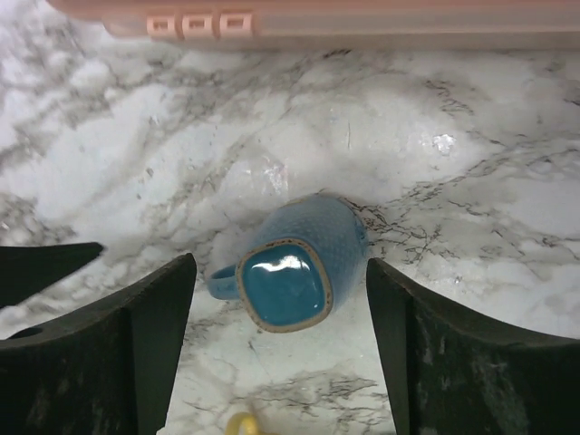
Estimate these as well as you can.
(1) If someone denied that the yellow mug near [245, 421] is farther from the camera than the blue mug near [301, 267], would they be right or wrong?
A. wrong B. right
Solution: A
(2) To stretch a string straight from the camera to one object, which needs the shorter string, the blue mug near [301, 267] or the yellow mug near [245, 421]?
A. the blue mug B. the yellow mug
Solution: A
(3) Scanning the photo bottom row first and moving up, which gets encountered later, the yellow mug near [245, 421] or the blue mug near [301, 267]?
A. the yellow mug B. the blue mug
Solution: B
